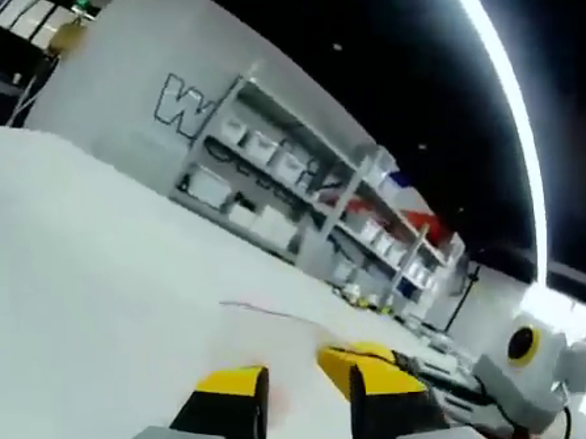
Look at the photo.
The camera is separated from the spot at (184, 72) by 2.3 m.
Of the spot at (227, 84) and the spot at (424, 402), the lower depth value goes to the spot at (424, 402).
The spot at (173, 368) lies at roughly 0.2 m from the camera.
For the spot at (150, 108) versus the spot at (425, 295), the deeper object is the spot at (425, 295).
In the real scene, the spot at (227, 84) and the spot at (289, 129) are separated by 0.8 m, point to point.
The camera sees the spot at (289, 129) at a depth of 2.9 m.
